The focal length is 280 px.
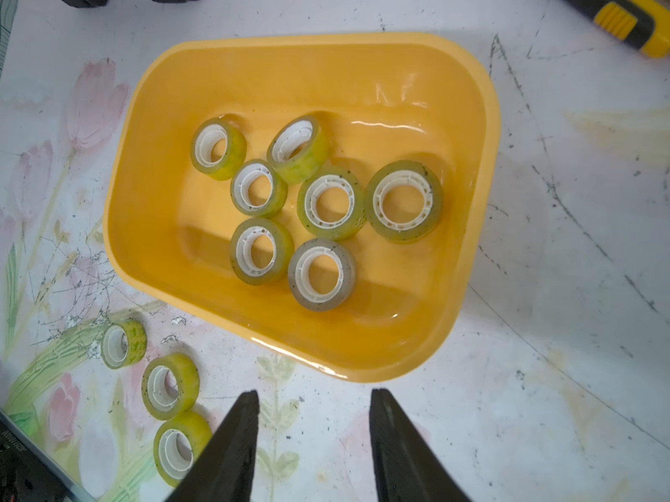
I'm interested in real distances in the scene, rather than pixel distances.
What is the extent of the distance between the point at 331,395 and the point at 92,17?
0.51 m

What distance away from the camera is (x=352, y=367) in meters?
0.14

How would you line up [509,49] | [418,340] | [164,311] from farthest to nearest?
[164,311]
[509,49]
[418,340]

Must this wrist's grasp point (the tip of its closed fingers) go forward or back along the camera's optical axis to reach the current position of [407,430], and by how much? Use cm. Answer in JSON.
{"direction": "back", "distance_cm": 1.9}

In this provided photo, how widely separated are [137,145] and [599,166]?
31.5 centimetres

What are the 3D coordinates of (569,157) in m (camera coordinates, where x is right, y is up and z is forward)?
(0.137, 0.052, 0.178)

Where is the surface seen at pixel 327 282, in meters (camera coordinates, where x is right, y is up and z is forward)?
(-0.007, -0.022, 0.213)

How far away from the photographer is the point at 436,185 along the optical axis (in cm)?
17.9

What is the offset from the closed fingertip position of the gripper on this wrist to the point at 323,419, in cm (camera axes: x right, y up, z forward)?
(-0.1, -6.6, 11.2)

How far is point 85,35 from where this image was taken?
1.091 ft

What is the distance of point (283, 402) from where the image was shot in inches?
8.55

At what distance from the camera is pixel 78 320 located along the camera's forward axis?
29.3cm

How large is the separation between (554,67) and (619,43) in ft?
0.10

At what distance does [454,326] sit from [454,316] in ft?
0.22

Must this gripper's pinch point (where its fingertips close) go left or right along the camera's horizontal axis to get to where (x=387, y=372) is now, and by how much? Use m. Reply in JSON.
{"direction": "right", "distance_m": 0.032}

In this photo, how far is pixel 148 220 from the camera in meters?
0.23

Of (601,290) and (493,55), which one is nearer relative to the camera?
(601,290)

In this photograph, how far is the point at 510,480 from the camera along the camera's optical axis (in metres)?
0.17

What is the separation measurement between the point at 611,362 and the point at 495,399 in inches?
2.37

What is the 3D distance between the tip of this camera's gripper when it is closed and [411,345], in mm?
63

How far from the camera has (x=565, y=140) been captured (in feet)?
0.59

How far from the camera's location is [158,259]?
229 mm

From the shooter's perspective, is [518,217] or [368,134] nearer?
[518,217]

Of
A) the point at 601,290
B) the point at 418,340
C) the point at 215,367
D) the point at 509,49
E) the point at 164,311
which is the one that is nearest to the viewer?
the point at 418,340

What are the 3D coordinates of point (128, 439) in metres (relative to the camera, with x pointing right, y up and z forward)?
(-0.200, -0.170, 0.258)

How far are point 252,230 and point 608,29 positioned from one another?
24.7cm

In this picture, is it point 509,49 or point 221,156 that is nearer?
point 509,49
